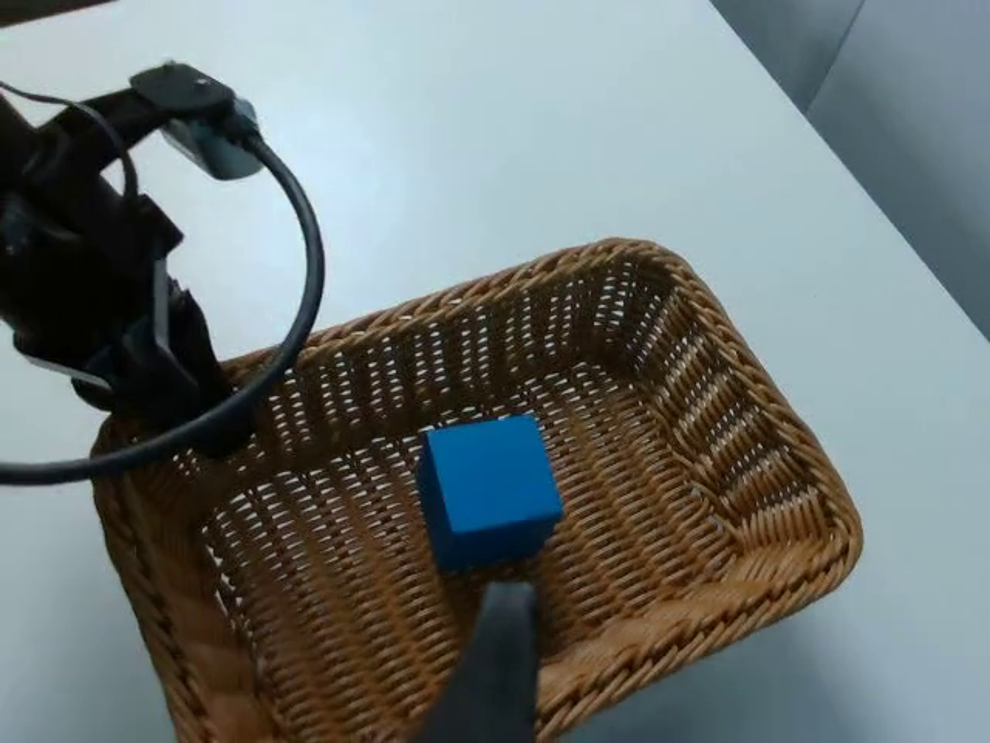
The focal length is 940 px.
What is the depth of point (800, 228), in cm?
62.9
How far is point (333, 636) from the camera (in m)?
0.458
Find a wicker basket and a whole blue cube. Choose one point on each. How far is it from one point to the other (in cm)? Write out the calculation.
Wicker basket: at (297, 612), depth ≈ 46.2 cm
Whole blue cube: at (489, 499), depth ≈ 44.2 cm
Gap in the image plane ≈ 11.0 cm
Depth gap = 46.2 − 44.2 = 2.0 cm
Distance = √(gap in the image plane² + depth gap²) = √(11.0² + 2.0²) = 11.2 cm
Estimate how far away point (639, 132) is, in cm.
65.4
